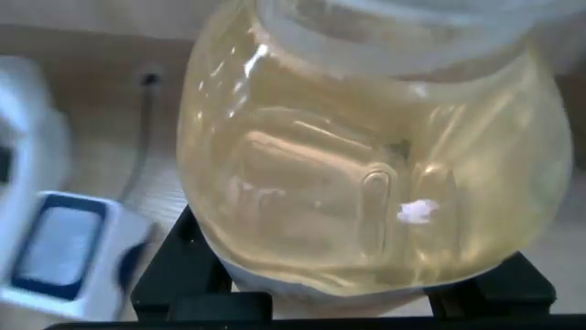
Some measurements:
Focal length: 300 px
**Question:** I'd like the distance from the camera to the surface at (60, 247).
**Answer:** Roughly 12.1 inches

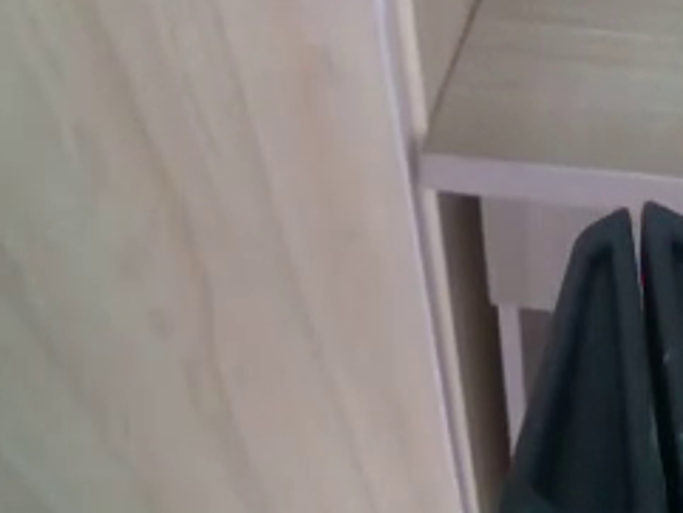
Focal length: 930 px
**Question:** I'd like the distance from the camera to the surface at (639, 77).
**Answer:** Roughly 19.4 inches

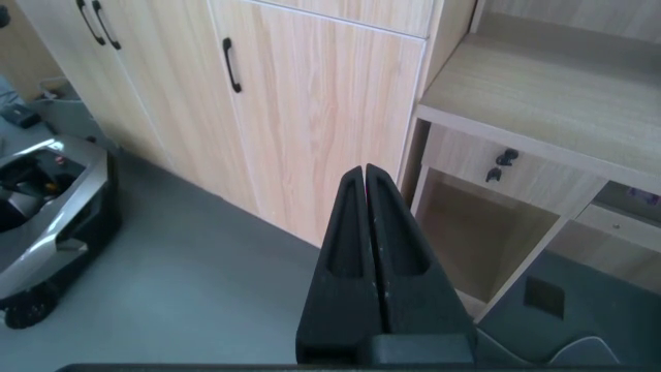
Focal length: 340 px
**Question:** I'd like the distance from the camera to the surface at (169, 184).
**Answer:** Roughly 43.8 inches

